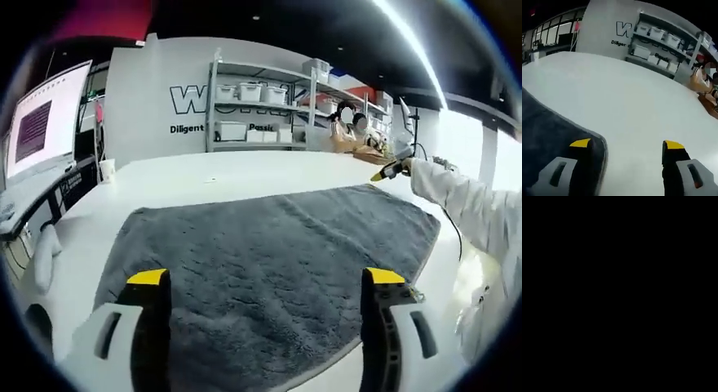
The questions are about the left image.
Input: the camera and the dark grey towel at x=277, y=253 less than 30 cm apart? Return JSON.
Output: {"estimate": true}
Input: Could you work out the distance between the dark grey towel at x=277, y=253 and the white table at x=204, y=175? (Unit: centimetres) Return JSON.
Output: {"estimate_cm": 41.5}
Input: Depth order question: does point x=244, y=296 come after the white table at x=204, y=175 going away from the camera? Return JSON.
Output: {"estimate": false}
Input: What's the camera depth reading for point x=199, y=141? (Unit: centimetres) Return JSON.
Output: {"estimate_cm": 247.4}
